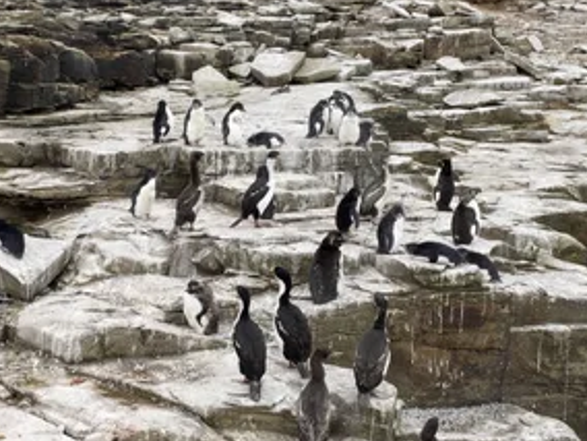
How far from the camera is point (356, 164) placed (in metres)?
16.8

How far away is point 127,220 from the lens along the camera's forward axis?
1407cm

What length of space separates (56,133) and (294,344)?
913 centimetres

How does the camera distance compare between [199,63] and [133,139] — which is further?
[199,63]

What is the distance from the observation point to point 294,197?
14989 mm

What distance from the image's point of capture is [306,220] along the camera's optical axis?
46.8ft

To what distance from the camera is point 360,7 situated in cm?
3414

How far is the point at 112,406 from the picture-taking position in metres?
9.42

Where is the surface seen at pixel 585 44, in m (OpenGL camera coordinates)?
(10.11, 6.10, -35.32)

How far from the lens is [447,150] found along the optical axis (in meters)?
20.1

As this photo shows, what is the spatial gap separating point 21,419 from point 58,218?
6.34 m

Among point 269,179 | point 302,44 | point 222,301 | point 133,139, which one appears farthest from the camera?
point 302,44

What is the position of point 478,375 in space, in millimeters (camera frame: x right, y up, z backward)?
(2299, -1942, -12521)

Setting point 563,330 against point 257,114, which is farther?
point 257,114

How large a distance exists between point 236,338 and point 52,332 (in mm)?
2234

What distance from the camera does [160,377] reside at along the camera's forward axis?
1012 centimetres

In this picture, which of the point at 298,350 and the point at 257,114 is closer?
the point at 298,350

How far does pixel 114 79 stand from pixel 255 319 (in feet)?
44.1

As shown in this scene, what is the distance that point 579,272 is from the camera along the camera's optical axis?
13891mm

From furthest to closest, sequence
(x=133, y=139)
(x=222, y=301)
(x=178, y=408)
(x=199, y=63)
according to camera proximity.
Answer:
(x=199, y=63) > (x=133, y=139) > (x=222, y=301) > (x=178, y=408)

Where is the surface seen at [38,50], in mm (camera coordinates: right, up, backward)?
(-5371, 3572, -20366)

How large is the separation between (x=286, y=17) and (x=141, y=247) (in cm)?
1900

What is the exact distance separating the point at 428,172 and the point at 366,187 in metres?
3.62
